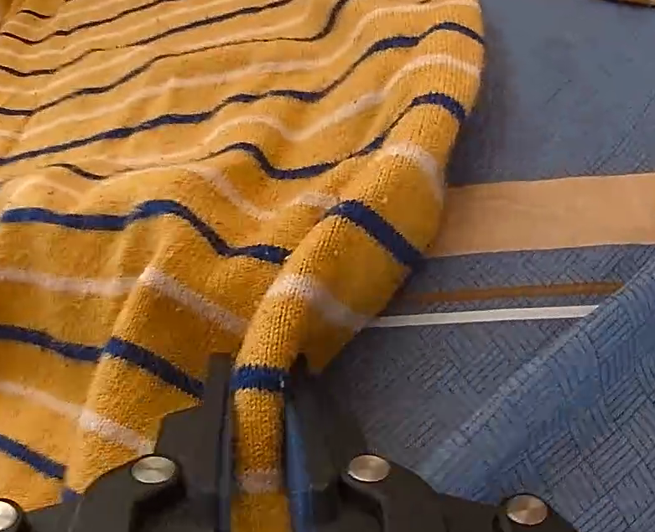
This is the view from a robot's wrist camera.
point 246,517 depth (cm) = 9
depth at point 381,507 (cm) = 7
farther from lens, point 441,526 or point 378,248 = point 378,248
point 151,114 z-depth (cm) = 20
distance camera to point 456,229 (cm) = 15
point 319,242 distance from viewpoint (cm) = 12
